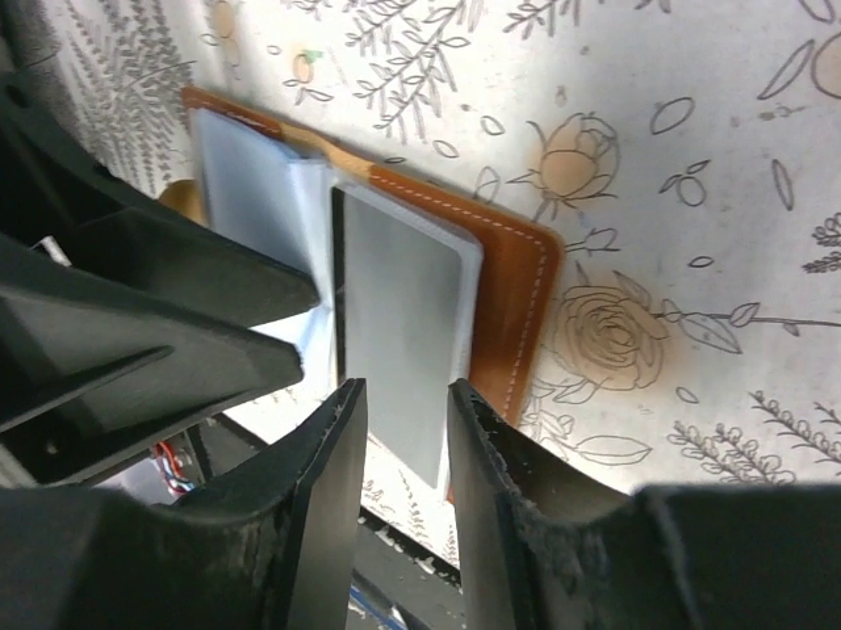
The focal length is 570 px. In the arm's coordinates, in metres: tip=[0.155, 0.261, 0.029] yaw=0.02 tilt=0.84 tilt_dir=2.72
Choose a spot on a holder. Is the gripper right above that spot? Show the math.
Holder: pixel (519, 292)
Where the gripper would land: (440, 369)
Gap right in the picture ≈ 0.018 m
Gap up in the picture ≈ 0.029 m
Picture right, in the arm's axes = (cos(yaw), sin(yaw)) = (cos(0.02), sin(0.02)) = (1.000, 0.020)
Picture up, in the arm's axes = (-sin(yaw), cos(yaw)) = (-0.020, 1.000)
Move = gap right * picture right + gap up * picture up = 0.018 * (1.000, 0.020) + 0.029 * (-0.020, 1.000) = (0.017, 0.029) m
Target = tip + move = (0.155, 0.261) + (0.017, 0.029) = (0.172, 0.290) m
Length of the move = sqrt(0.017^2 + 0.029^2) = 0.034 m
Lined up (within 0.02 m)? 0.034 >= 0.02, so no
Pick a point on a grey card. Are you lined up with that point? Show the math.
Grey card: pixel (405, 322)
Where the gripper would land: (440, 369)
Gap right in the picture ≈ -0.014 m
Gap up in the picture ≈ 0.009 m
Picture right, in the arm's axes = (cos(yaw), sin(yaw)) = (cos(0.02), sin(0.02)) = (1.000, 0.020)
Picture up, in the arm's axes = (-sin(yaw), cos(yaw)) = (-0.020, 1.000)
Move = gap right * picture right + gap up * picture up = -0.014 * (1.000, 0.020) + 0.009 * (-0.020, 1.000) = (-0.014, 0.009) m
Target = tip + move = (0.155, 0.261) + (-0.014, 0.009) = (0.141, 0.270) m
Length of the move = sqrt((-0.014)^2 + 0.009^2) = 0.017 m
Lined up (within 0.02 m)? 0.017 < 0.02, so yes
